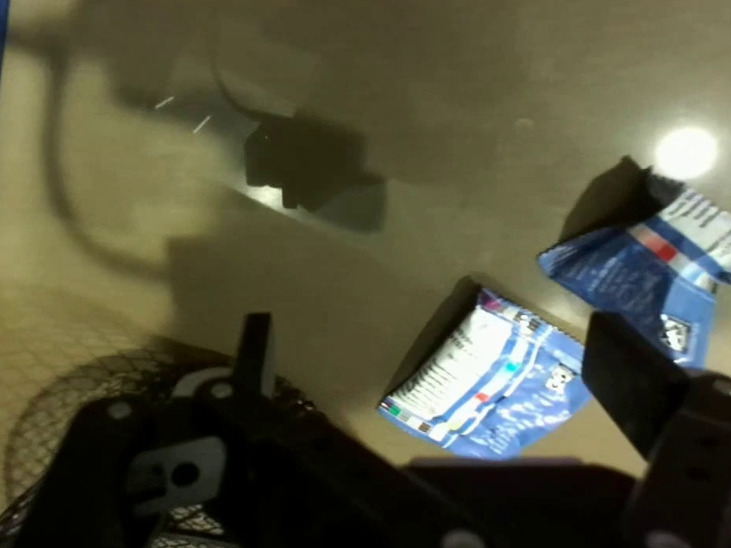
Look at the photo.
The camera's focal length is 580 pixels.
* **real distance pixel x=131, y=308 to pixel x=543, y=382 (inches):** 6.9
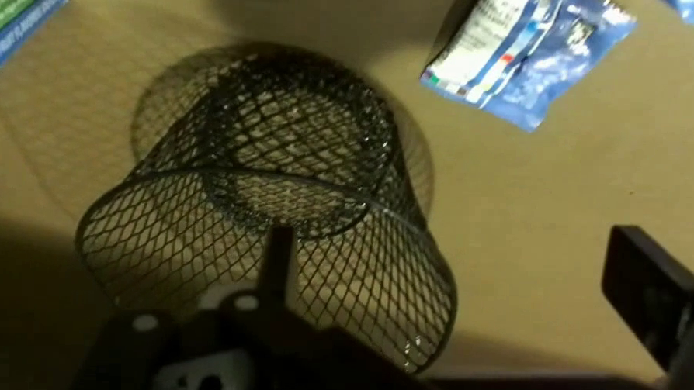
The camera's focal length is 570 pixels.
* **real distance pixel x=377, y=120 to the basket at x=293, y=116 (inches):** 1.8
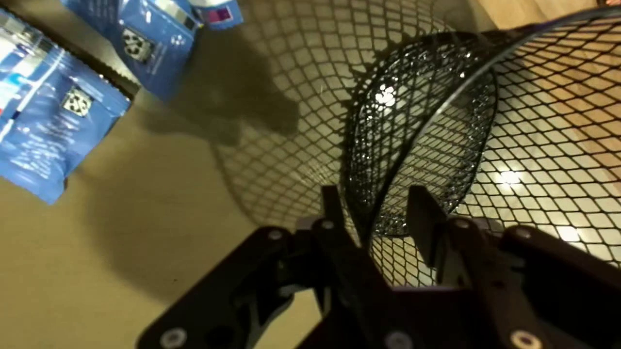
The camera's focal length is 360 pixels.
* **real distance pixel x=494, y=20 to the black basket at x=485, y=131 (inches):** 3.0
